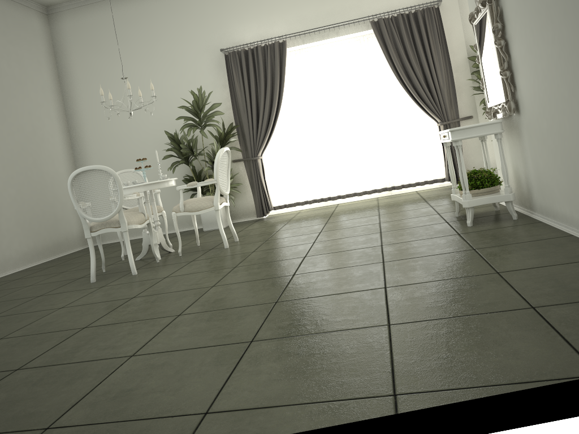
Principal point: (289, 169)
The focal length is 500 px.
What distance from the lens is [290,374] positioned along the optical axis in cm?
182

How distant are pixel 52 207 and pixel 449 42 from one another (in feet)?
20.9

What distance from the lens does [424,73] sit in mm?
7067

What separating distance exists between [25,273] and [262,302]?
4.59 meters

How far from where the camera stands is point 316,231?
17.2ft

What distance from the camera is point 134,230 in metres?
8.16

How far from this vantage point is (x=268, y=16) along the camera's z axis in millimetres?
7654

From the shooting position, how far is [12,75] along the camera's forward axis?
7.19 meters

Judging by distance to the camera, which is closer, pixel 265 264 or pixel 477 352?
pixel 477 352

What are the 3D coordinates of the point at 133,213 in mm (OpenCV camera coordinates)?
(-1534, 433, 4899)

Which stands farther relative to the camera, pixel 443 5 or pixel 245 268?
pixel 443 5

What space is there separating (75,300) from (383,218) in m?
3.07

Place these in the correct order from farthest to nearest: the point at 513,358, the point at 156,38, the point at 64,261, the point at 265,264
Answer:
the point at 156,38
the point at 64,261
the point at 265,264
the point at 513,358

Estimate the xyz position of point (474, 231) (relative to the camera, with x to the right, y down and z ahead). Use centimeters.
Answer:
(140, 47, 378)

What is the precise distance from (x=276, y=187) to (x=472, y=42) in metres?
3.66

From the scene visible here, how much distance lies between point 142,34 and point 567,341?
7.64 metres

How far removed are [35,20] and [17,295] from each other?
5.08 metres

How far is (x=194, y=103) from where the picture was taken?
6968 millimetres

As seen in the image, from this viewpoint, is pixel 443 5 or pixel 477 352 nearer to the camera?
pixel 477 352

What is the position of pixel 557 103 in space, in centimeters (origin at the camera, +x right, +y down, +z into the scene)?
(165, -41, 308)

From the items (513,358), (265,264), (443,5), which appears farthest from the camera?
(443,5)

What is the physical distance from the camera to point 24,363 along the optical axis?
99.8 inches

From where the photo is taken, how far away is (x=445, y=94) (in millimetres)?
7022
